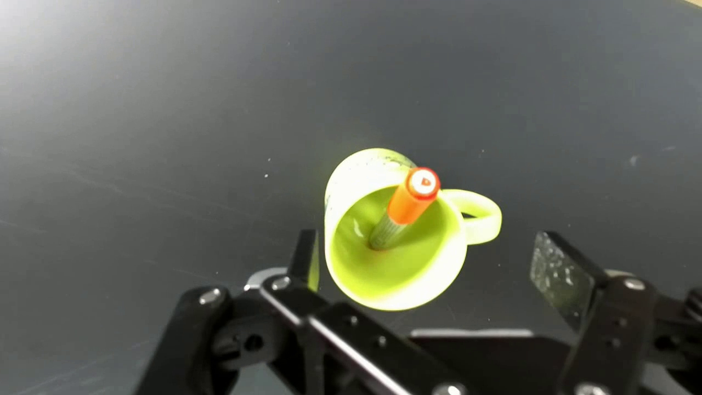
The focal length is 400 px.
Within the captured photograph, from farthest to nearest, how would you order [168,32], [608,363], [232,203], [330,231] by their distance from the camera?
1. [232,203]
2. [168,32]
3. [330,231]
4. [608,363]

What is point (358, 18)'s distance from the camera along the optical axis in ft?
0.94

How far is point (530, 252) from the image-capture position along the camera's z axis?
1.178 feet

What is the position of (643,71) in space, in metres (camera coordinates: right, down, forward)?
(0.229, -0.101, 0.318)

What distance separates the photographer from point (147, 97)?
293mm

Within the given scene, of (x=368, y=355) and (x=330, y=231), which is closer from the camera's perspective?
(x=368, y=355)

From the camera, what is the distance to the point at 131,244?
32.6cm

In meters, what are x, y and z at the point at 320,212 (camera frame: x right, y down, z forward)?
(-0.027, 0.010, 0.330)

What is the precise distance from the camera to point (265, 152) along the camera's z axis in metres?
0.31

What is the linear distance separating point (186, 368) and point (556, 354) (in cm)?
8.0

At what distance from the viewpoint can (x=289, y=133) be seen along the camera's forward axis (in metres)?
0.31

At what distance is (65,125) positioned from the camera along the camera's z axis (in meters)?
0.29

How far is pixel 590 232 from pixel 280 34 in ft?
1.01

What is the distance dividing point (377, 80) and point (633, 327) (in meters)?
0.25

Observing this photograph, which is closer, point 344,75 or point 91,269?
point 344,75

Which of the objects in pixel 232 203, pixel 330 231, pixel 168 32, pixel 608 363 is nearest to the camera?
pixel 608 363

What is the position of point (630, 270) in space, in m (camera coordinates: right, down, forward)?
(0.258, 0.066, 0.374)

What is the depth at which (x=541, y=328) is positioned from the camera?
0.39 meters

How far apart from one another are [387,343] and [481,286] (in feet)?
1.00

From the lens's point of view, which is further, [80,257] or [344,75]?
[80,257]

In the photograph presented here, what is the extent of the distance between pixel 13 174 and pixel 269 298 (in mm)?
304

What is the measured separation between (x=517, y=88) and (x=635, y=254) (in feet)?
0.65

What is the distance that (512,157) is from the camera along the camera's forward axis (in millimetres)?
330
